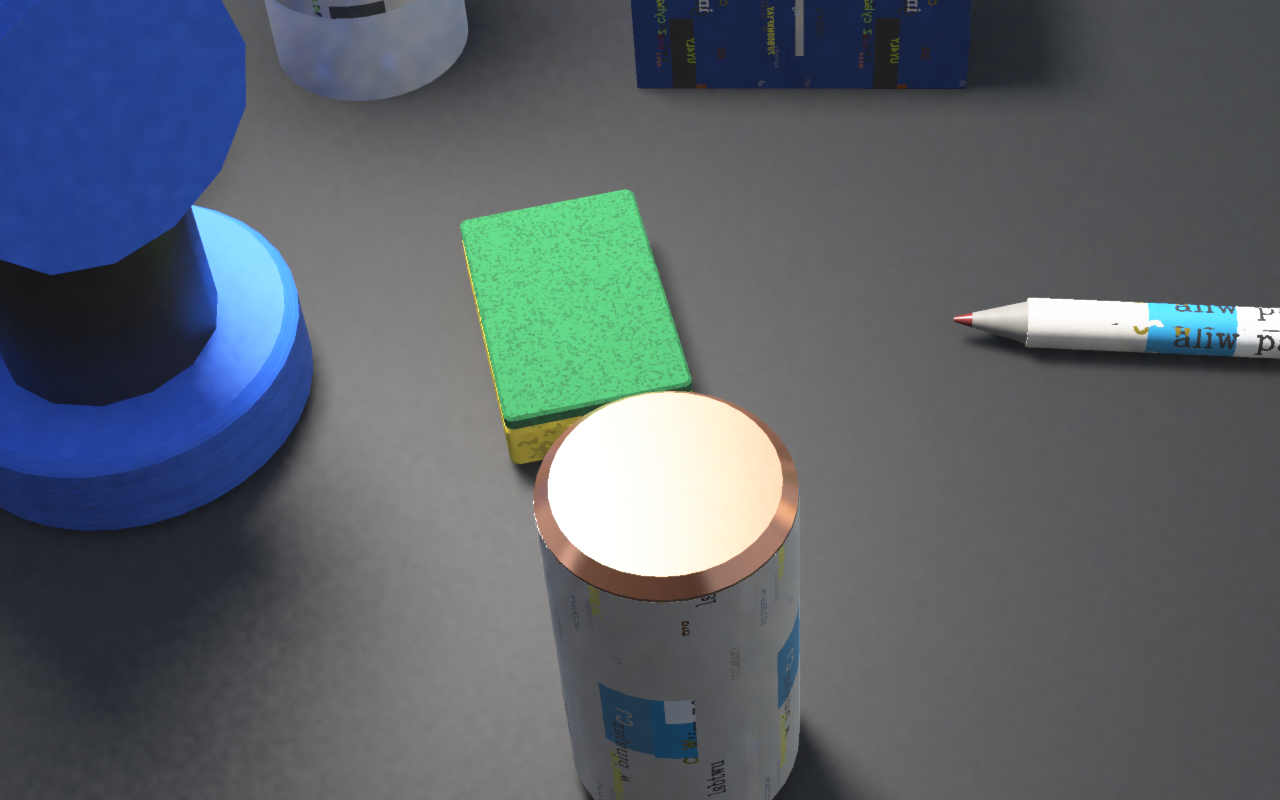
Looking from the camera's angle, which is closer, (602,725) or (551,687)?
(602,725)

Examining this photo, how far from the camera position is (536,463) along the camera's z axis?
26.69 inches

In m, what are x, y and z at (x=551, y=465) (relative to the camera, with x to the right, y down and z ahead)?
(-0.022, 0.016, 0.519)

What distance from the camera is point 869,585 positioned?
0.64 m

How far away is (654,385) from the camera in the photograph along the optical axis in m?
0.66

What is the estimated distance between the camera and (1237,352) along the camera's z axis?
68.3 centimetres

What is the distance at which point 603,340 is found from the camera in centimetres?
67.8

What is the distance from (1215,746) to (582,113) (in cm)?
33.9

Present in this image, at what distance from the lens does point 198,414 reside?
653 millimetres

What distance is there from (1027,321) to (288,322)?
243 mm

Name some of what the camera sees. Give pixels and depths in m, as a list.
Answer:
- can [674,597]: 0.495 m

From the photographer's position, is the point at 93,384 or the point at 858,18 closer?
the point at 93,384

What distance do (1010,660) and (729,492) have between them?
149 millimetres

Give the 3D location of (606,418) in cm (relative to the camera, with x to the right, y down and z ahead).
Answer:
(-0.8, 0.5, 52.8)

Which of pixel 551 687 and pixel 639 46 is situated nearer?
pixel 551 687

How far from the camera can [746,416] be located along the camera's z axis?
1.726 ft

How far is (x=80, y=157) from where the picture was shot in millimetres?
568

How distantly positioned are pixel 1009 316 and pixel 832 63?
0.14 metres
